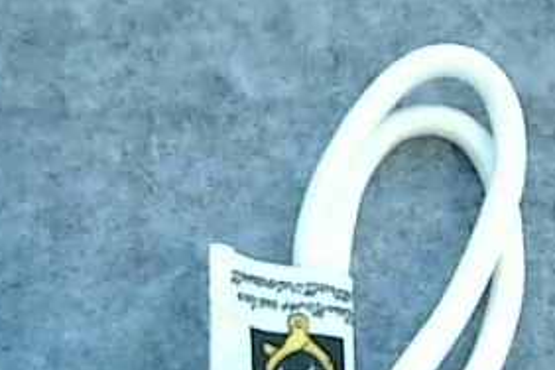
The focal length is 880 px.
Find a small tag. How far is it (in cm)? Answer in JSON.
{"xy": [282, 319], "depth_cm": 13.9}
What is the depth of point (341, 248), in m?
0.154
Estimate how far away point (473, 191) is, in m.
0.163
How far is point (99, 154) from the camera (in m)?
0.164
